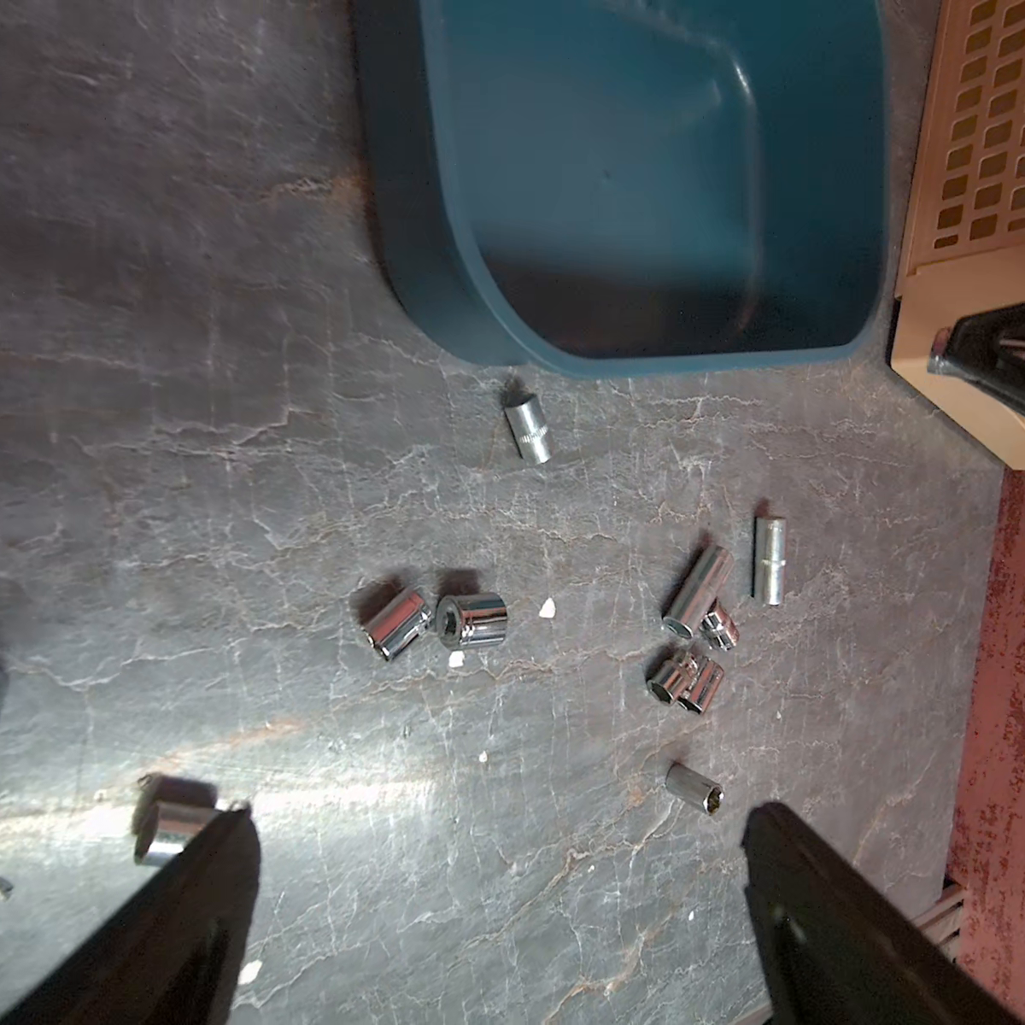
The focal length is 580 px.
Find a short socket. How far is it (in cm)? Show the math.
Pixel: (396, 628)
Edges: (373, 647), (424, 600)
Size in the image = sqrt((424 - 373)^2 + (647 - 600)^2) = 69 px
Actual size ≈ 2.2 cm
Depth = focal length * actual size / size in the image = 580 * 2.2 / 69 = 18.5 cm
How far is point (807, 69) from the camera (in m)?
0.275
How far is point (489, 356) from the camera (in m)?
0.189
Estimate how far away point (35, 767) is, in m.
0.154
